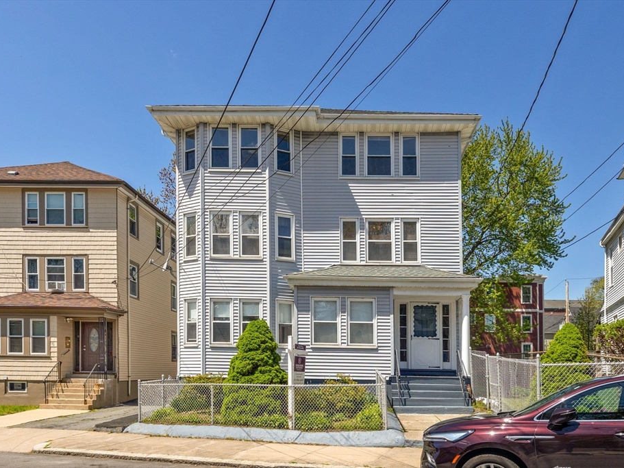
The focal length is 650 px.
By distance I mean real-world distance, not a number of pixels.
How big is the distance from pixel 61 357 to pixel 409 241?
12859 millimetres

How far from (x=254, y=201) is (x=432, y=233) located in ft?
19.2

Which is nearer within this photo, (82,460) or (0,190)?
(82,460)

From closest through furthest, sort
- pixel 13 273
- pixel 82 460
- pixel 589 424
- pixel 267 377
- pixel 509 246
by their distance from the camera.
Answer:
pixel 589 424 < pixel 82 460 < pixel 267 377 < pixel 13 273 < pixel 509 246

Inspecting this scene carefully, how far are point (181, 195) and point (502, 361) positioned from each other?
36.9 feet

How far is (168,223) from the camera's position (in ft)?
101

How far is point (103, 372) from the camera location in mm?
23012

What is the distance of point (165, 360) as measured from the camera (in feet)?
97.8

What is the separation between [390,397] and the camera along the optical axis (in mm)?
17818

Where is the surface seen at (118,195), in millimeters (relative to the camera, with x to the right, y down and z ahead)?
(-7142, -1414, 23887)

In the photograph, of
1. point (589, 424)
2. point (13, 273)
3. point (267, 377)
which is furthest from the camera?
point (13, 273)

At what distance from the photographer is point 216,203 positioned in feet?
66.7

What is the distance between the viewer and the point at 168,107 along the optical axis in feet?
65.0

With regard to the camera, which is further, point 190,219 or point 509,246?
point 509,246

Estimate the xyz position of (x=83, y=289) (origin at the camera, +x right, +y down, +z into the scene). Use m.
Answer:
(-8.34, 2.02, 23.62)

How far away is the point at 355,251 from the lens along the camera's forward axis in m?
21.2

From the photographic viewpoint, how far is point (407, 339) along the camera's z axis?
20.5m

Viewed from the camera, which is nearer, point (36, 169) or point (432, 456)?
point (432, 456)

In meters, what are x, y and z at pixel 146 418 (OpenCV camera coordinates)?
(-3.93, 4.39, 15.45)

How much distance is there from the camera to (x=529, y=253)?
27.1 meters

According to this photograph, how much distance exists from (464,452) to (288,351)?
275 inches

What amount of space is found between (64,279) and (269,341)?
35.5ft

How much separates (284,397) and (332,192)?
27.5ft
